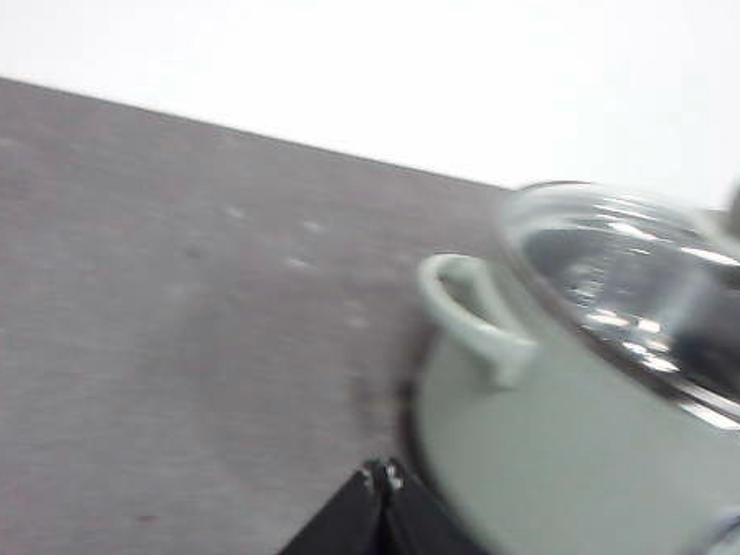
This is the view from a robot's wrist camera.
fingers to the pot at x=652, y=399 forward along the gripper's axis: 13.7 cm
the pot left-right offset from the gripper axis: 10.2 cm to the right
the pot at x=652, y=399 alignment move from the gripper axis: 10.2 cm to the right, 4.8 cm down
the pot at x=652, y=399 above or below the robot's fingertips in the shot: above
